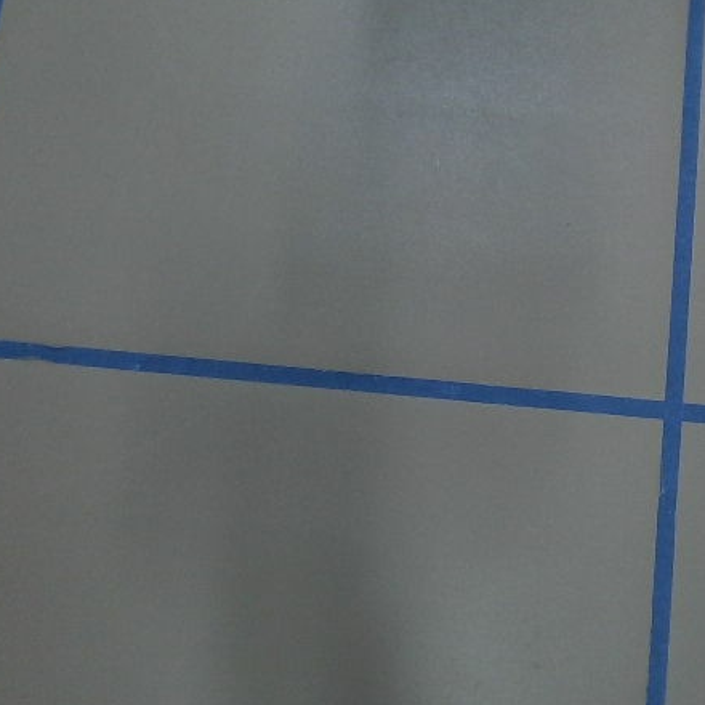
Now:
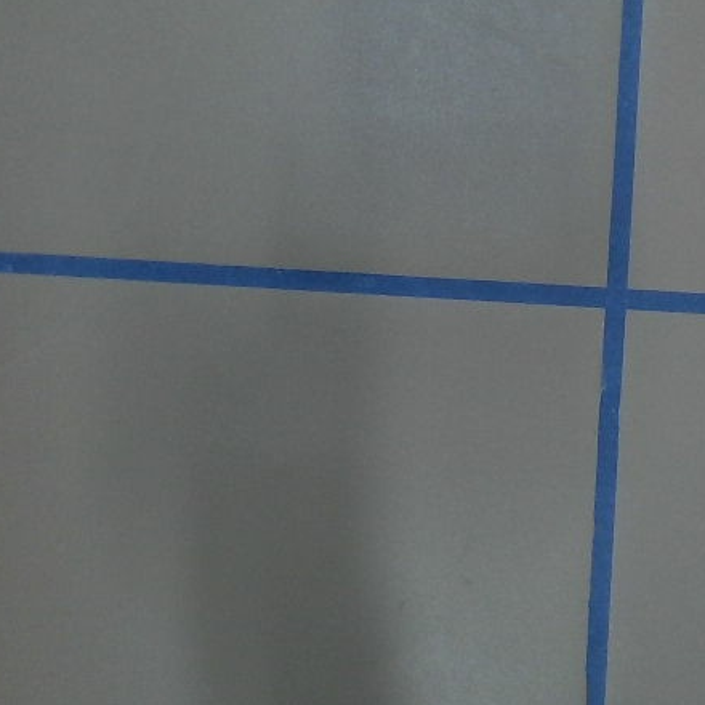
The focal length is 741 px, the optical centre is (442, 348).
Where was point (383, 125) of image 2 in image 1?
[471, 251]
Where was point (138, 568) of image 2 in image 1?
[234, 645]
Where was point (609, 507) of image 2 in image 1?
[666, 600]
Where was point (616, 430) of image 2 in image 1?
[672, 529]
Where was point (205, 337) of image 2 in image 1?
[306, 433]
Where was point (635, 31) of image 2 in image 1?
[690, 179]
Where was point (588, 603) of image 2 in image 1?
[646, 689]
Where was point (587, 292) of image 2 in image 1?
[644, 404]
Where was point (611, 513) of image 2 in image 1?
[667, 606]
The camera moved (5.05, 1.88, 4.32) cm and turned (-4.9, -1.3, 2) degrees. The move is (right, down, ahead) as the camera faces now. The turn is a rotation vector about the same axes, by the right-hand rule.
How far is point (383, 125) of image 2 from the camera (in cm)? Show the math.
In image 1: (471, 251)
Lens distortion: small
Without the rotation = (471, 251) rotated by (4.9, 1.3, -2) degrees = (484, 184)
Parallax in x = 484 - 383 = 101 px
Pixels from centre = 484 - 442 = 42 px
Depth = (focal length × move right - pixels from centre × move ahead) / parallax = (741 × 5.05 - 42 × 4.32) / 101 = (3742.05 - 181.44) / 101 = 3560.61 / 101 = 35.3 cm
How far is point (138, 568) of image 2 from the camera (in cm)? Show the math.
In image 1: (234, 645)
Lens distortion: small
Without the rotation = (234, 645) rotated by (4.9, 1.3, -2) degrees = (267, 579)
Parallax in x = 267 - 138 = 129 px
Pixels from centre = 267 - 442 = -175 px
Depth = (focal length × move right - pixels from centre × move ahead) / parallax = (741 × 5.05 - (-175) × 4.32) / 129 = (3742.05 - (-756)) / 129 = 4498.05 / 129 = 34.9 cm
